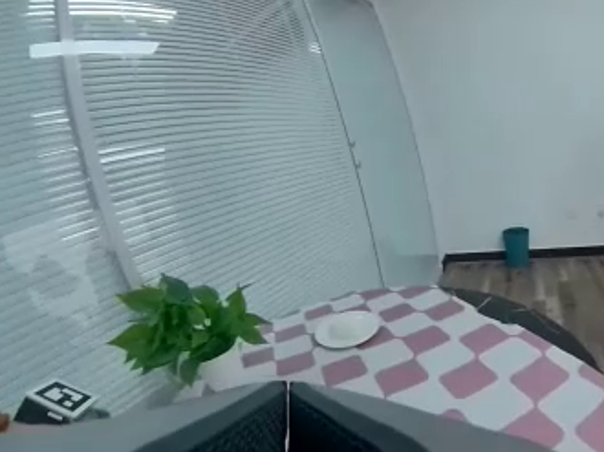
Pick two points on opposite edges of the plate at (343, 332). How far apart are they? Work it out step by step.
True span ≈ 14.2 cm
Edges: (317, 330), (377, 330)
Span in pixels = 377 - 317 = 60 px
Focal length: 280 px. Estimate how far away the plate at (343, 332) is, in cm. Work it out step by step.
Distance = focal length * true span / span in pixels = 280 * 14.2 / 60 = 66.3 cm
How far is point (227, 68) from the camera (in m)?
0.778
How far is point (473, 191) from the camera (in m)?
1.913
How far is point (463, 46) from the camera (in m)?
1.551
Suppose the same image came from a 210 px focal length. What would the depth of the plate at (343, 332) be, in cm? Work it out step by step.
Distance = focal length * true span / span in pixels = 210 * 14.2 / 60 = 49.7 cm
